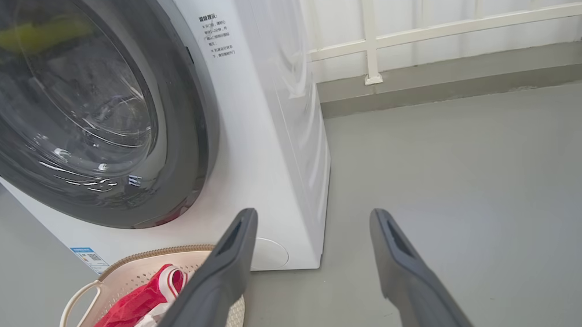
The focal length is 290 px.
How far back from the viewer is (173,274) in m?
0.478

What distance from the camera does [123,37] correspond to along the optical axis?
314 mm

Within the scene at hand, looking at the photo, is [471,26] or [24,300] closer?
[24,300]

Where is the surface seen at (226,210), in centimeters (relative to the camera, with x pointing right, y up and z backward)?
(-11.0, -8.2, -48.4)

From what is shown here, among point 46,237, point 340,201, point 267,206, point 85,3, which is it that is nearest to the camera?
point 85,3

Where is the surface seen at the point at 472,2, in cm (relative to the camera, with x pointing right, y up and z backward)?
(63.0, 56.1, -94.3)

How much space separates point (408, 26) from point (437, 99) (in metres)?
0.292

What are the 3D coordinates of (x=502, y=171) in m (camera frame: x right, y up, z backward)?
(0.512, -0.018, -0.650)

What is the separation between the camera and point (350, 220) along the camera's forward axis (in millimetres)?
649

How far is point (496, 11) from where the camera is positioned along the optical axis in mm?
940

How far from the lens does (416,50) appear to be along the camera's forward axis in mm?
1108

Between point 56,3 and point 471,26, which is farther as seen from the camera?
point 471,26

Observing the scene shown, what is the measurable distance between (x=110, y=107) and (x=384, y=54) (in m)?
1.018

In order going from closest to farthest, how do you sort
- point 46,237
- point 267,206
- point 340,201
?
point 267,206 → point 340,201 → point 46,237

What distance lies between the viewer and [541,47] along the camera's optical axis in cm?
102.4

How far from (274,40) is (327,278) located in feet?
1.409

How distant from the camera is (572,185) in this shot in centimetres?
55.6

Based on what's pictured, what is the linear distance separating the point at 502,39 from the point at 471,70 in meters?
0.204

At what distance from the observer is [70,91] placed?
0.433 meters

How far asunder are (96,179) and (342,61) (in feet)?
3.096

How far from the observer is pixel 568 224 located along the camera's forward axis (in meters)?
0.485

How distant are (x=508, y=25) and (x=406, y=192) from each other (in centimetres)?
77.3

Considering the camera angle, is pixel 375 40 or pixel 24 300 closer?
pixel 24 300
